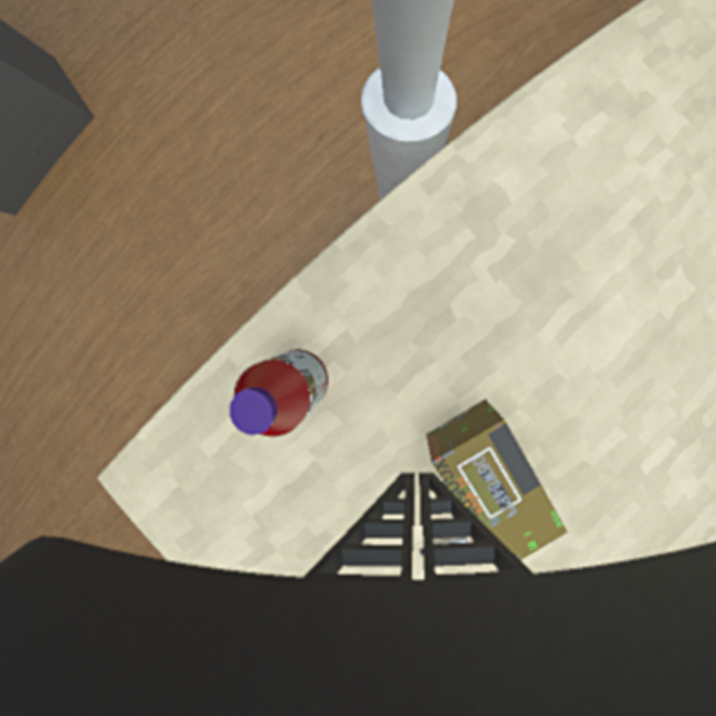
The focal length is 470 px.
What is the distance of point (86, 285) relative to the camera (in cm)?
126.1

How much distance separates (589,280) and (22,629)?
46.4 cm

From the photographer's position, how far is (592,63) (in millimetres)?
379

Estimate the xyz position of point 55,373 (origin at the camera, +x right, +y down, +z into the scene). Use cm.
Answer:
(-99.0, 6.6, 130.4)

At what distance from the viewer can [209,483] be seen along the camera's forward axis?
1.521 feet

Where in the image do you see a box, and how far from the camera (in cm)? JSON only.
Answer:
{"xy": [495, 479], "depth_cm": 34.9}

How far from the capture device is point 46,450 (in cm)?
134.0

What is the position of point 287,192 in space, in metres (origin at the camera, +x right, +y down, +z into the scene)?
(-0.193, -0.437, 1.176)

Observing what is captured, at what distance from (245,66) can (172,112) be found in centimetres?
25.7

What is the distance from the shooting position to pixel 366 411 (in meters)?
0.439

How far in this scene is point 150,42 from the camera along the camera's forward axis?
1.164 metres

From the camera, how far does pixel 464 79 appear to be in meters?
1.097

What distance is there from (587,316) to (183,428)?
421 millimetres

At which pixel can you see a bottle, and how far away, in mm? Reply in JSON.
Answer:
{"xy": [278, 393], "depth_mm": 315}

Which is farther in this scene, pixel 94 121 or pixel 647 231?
pixel 94 121

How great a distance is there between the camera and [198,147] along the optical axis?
3.890 ft

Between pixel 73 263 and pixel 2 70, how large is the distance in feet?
2.097
